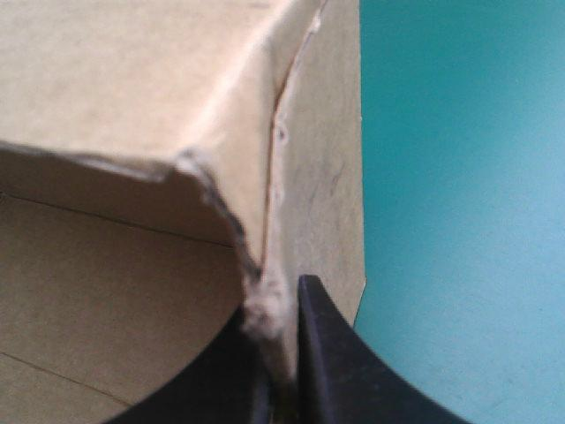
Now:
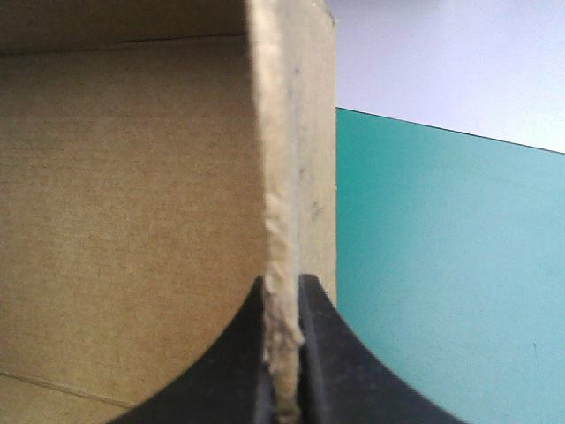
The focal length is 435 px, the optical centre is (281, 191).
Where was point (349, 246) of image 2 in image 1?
[406, 113]
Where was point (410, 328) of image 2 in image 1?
[496, 237]
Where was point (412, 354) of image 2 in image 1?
[497, 278]
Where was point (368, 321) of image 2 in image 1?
[422, 218]
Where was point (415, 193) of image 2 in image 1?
[528, 51]
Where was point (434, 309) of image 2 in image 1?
[547, 213]
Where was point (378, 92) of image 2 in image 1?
out of view
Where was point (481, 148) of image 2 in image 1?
out of view
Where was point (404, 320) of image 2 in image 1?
[488, 224]
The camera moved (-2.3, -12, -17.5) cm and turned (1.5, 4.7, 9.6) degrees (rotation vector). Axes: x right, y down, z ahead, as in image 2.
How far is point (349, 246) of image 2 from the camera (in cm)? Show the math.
Same point in image 1: (406, 113)
Lens distortion: small
Without the rotation = (406, 113) rotated by (-1.5, -4.7, -9.6) degrees = (354, 110)
Parallax in y = 110 − 246 = -136 px
Pixels from centre = 110 − 191 = -81 px
Depth = (focal length × move down − pixels from centre × move ahead) / parallax = (435 × (-12) − (-81) × (-17.5)) / (-136) = (-5220 − 1417.5) / (-136) = -6637.5 / (-136) = 48.8 cm
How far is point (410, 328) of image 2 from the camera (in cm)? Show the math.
Same point in image 1: (496, 237)
Lens distortion: small
Without the rotation = (496, 237) rotated by (-1.5, -4.7, -9.6) degrees = (459, 214)
Parallax in y = 214 − 328 = -114 px
Pixels from centre = 214 − 191 = 23 px
Depth = (focal length × move down − pixels from centre × move ahead) / parallax = (435 × (-12) − 23 × (-17.5)) / (-114) = (-5220 − (-402.5)) / (-114) = -4817.5 / (-114) = 42.3 cm
